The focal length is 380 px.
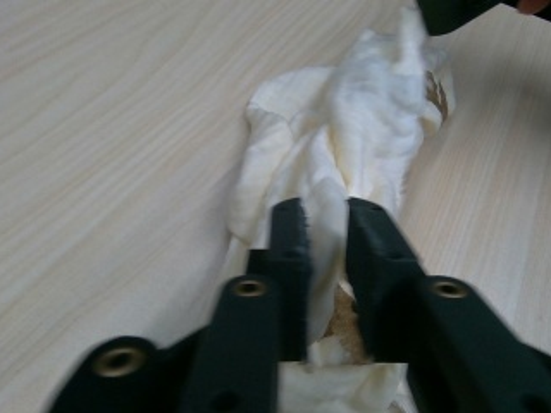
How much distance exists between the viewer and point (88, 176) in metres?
0.190

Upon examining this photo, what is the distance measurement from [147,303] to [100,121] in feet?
0.367

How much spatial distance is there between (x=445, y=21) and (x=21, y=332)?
0.227 m

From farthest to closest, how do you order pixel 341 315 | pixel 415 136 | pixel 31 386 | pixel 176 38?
pixel 176 38
pixel 415 136
pixel 31 386
pixel 341 315

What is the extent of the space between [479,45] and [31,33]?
1.067 ft

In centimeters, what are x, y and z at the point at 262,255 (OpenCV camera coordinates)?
(-0.3, 1.1, 8.6)

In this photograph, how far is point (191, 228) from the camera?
0.585 feet

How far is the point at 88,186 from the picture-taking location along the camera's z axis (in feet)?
0.613

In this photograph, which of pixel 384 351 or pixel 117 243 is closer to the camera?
pixel 384 351

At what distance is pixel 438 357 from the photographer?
0.059m

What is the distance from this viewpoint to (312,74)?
0.736 ft

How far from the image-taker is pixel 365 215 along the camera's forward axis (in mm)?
95

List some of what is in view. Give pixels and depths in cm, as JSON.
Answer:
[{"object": "cloth", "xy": [333, 162], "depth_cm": 14.2}]

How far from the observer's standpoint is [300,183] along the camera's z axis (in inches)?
5.37

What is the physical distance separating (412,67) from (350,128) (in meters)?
0.049

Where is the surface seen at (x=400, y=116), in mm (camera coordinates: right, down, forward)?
(55, -40, 161)

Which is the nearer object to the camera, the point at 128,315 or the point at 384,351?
the point at 384,351

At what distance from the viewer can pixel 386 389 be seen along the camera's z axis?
9.9cm
